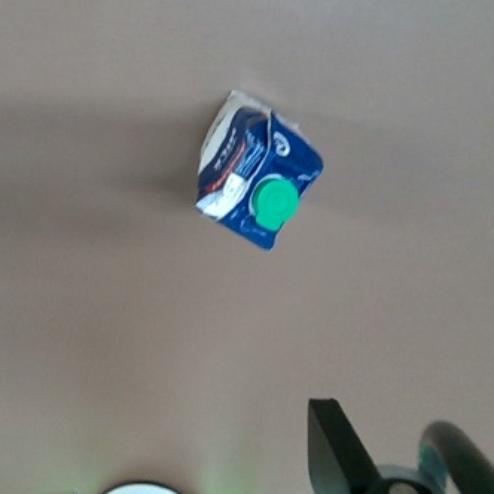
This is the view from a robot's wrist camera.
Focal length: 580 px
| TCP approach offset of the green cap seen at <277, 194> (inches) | 9 |
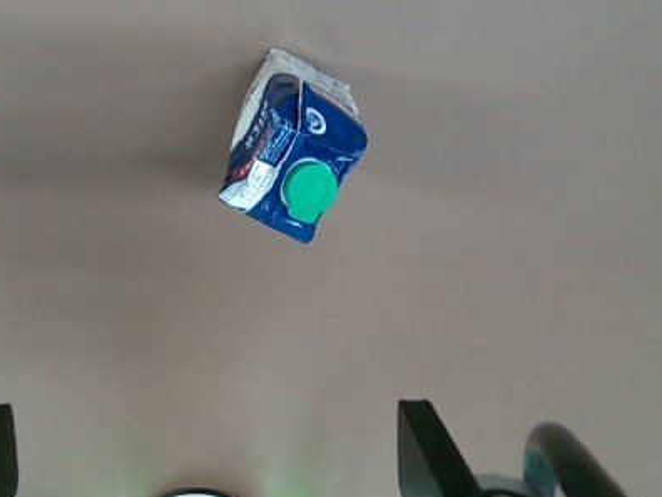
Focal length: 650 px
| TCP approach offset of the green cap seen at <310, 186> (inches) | 9 |
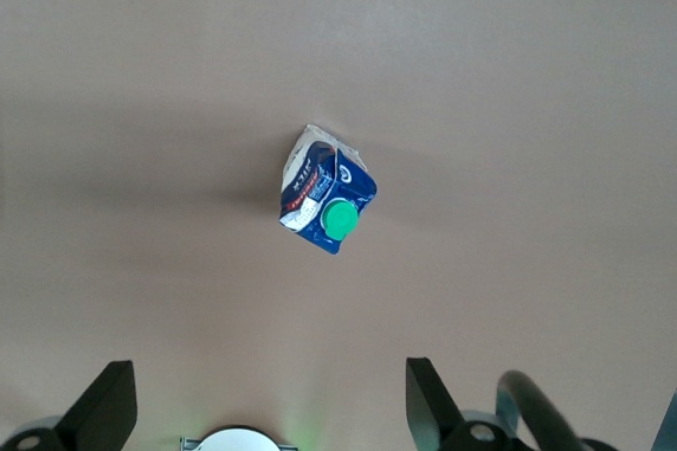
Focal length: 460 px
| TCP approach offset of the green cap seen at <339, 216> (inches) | 10 |
